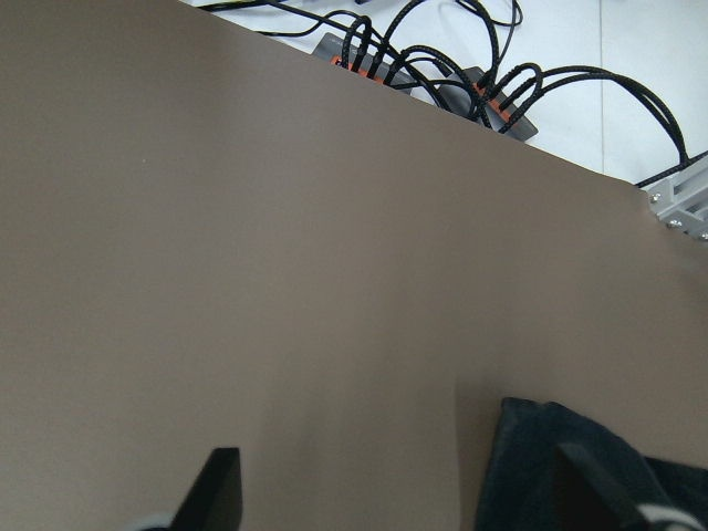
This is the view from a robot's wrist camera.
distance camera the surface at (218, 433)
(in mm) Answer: 253
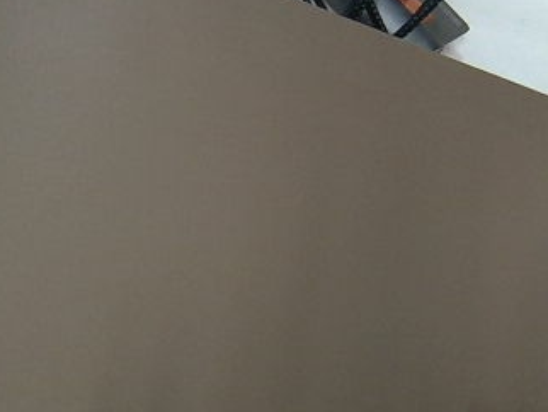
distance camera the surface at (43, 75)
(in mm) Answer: 309
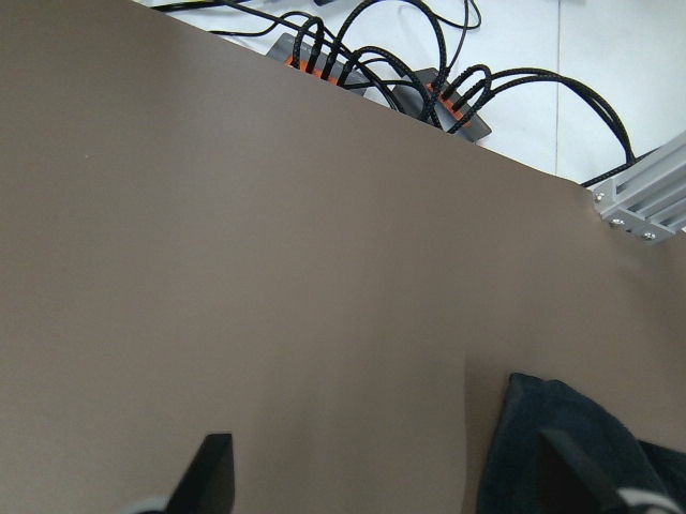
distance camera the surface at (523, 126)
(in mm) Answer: 542
